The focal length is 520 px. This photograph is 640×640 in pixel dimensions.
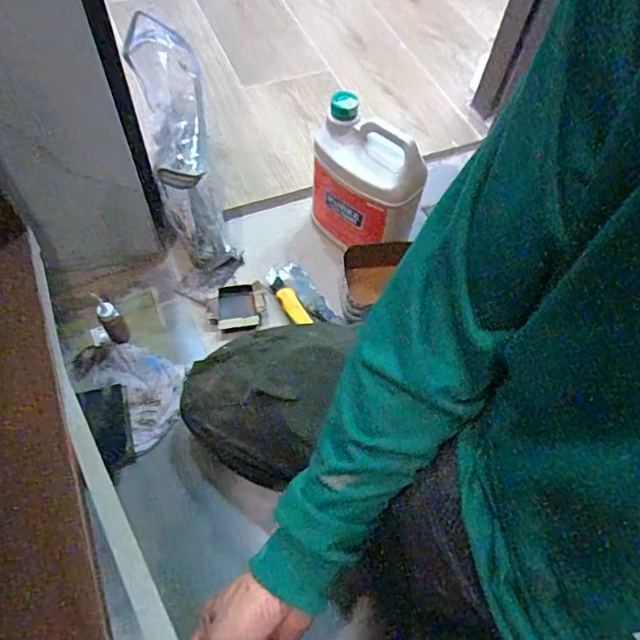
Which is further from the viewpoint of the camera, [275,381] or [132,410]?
[132,410]

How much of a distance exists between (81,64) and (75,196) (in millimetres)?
205

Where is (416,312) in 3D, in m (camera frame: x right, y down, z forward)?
(0.068, -0.005, 0.367)

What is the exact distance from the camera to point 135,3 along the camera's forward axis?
1103 millimetres

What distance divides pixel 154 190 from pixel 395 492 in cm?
61.1

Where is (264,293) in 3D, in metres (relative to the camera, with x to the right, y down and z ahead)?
(-0.087, -0.041, 0.817)

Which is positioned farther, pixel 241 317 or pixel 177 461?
pixel 241 317

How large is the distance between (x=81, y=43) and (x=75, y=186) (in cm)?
21.8

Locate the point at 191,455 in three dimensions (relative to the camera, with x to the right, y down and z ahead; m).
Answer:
(-0.176, 0.186, 0.710)

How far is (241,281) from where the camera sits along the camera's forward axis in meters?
0.86

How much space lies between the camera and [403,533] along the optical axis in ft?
1.29

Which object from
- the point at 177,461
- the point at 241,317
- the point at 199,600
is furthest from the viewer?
the point at 241,317

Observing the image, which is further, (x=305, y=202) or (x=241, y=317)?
(x=305, y=202)

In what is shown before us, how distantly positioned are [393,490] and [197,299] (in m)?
0.52

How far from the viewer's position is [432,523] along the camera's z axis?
0.39 metres

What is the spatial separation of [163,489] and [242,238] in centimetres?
41.5

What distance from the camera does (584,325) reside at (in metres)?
0.32

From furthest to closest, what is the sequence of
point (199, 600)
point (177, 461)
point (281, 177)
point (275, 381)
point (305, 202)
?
point (281, 177)
point (305, 202)
point (177, 461)
point (199, 600)
point (275, 381)

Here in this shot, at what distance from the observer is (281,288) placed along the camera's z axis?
815 millimetres

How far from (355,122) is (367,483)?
1.722ft

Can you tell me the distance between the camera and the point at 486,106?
1016 millimetres

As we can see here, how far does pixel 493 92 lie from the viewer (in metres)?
1.00

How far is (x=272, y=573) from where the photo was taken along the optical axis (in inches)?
15.44
